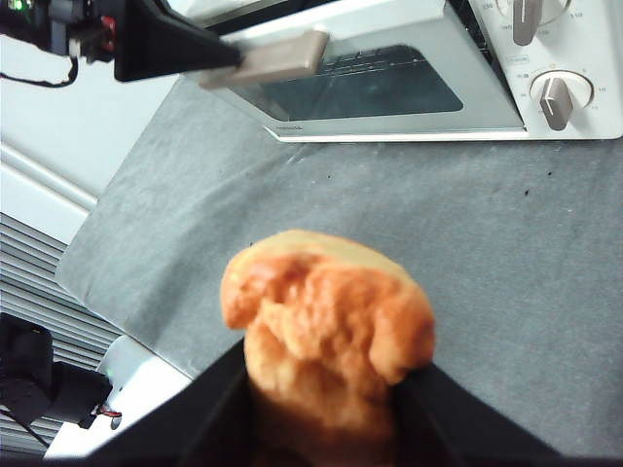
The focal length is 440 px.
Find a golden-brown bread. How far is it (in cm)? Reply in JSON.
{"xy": [326, 322], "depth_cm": 8.2}
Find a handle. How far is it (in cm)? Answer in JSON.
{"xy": [277, 58], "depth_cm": 31.7}
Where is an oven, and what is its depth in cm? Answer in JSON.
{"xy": [370, 23], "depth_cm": 28.6}
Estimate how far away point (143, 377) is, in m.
0.505
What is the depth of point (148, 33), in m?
0.319
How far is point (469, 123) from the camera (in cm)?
35.8
